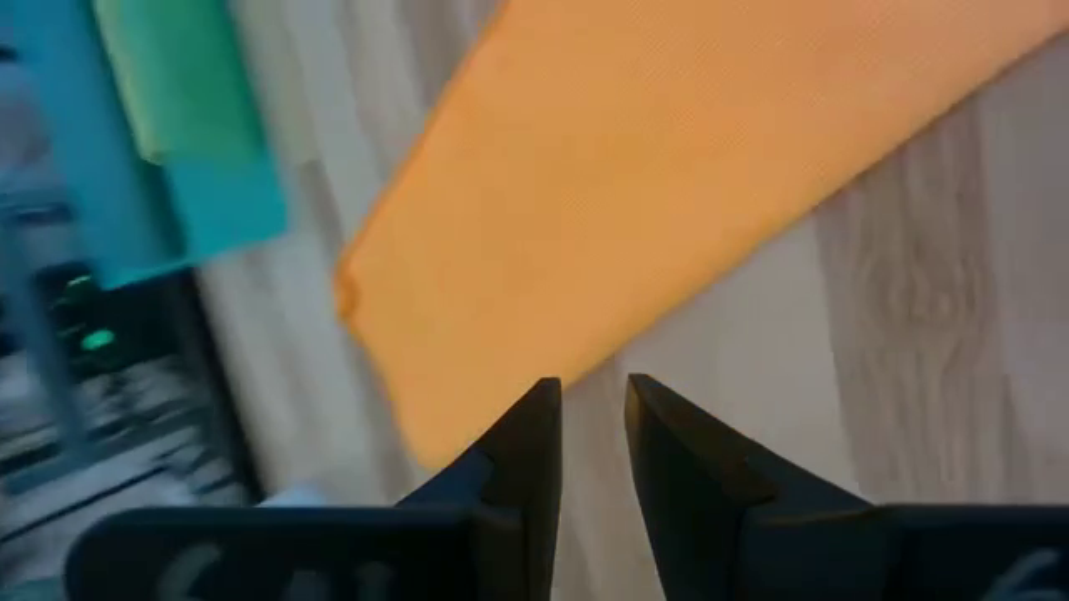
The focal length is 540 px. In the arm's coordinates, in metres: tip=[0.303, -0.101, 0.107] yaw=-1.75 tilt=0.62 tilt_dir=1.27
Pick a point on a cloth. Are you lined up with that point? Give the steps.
Cloth: pixel (652, 124)
Spot straight below the gripper: (748, 287)
Error right in the picture ~ -0.039 m
Error up in the picture ~ 0.059 m
Picture right, in the arm's axes = (cos(yaw), sin(yaw)) = (cos(-1.75), sin(-1.75)) = (-0.178, -0.984)
Picture up, in the arm's axes = (-sin(yaw), cos(yaw)) = (0.984, -0.178)
Move = error right * picture right + error up * picture up = -0.039 * (-0.178, -0.984) + 0.059 * (0.984, -0.178) = (0.065, 0.028) m
New position = tip + move = (0.303, -0.101) + (0.065, 0.028) = (0.368, -0.073) m
Distance to move = sqrt(0.065**2 + 0.028**2) = 0.071 m
Lined up (within 0.02 m)? 0.071 >= 0.02, so no
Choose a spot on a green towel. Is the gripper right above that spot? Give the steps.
Green towel: pixel (169, 35)
Spot straight below the gripper: (748, 287)
Error right in the picture ~ -0.322 m
Error up in the picture ~ 0.116 m
Picture right, in the arm's axes = (cos(yaw), sin(yaw)) = (cos(-1.75), sin(-1.75)) = (-0.178, -0.984)
Picture up, in the arm's axes = (-sin(yaw), cos(yaw)) = (0.984, -0.178)
Move = error right * picture right + error up * picture up = -0.322 * (-0.178, -0.984) + 0.116 * (0.984, -0.178) = (0.171, 0.296) m
New position = tip + move = (0.303, -0.101) + (0.171, 0.296) = (0.474, 0.195) m
Distance to move = sqrt(0.171**2 + 0.296**2) = 0.342 m
Lined up (within 0.02 m)? 0.342 >= 0.02, so no
